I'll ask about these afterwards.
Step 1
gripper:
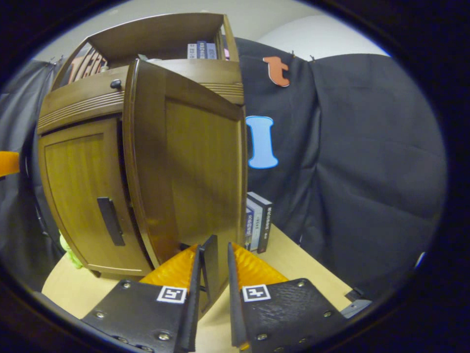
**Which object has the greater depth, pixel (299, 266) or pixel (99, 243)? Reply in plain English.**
Seen from the camera, of pixel (299, 266) and pixel (99, 243) the further one is pixel (299, 266).

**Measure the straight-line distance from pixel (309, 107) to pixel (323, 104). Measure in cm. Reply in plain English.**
The real-world distance between pixel (309, 107) and pixel (323, 104) is approximately 11.9 cm.

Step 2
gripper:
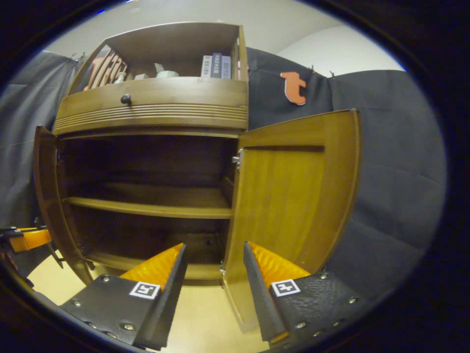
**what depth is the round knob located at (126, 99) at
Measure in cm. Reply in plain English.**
Relative to the camera, the round knob located at (126, 99) sits at a depth of 24.1 cm.

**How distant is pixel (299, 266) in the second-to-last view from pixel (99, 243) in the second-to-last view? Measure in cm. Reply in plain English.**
The estimated distance from pixel (299, 266) in the second-to-last view to pixel (99, 243) in the second-to-last view is 71.0 cm.

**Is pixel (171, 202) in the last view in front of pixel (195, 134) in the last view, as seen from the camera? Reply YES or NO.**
NO.

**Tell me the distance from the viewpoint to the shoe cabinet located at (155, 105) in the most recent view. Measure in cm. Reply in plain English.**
The estimated depth of the shoe cabinet located at (155, 105) in the most recent view from the camera is 27.5 cm.

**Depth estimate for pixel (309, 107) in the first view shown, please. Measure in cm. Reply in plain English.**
In camera coordinates, pixel (309, 107) in the first view shown has a depth of 86.1 cm.

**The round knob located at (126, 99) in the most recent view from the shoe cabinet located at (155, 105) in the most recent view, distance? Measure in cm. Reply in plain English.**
In the real scene, the round knob located at (126, 99) in the most recent view and the shoe cabinet located at (155, 105) in the most recent view are separated by 7.1 cm, point to point.

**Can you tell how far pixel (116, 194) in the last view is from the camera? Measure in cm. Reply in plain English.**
In camera coordinates, pixel (116, 194) in the last view has a depth of 40.6 cm.

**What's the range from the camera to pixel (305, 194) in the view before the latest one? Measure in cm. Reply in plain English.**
The image puts pixel (305, 194) in the view before the latest one at a depth of 104.7 cm.

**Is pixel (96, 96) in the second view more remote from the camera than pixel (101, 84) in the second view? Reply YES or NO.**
NO.

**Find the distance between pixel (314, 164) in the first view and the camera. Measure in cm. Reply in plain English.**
Relative to the camera, pixel (314, 164) in the first view sits at a depth of 98.2 cm.

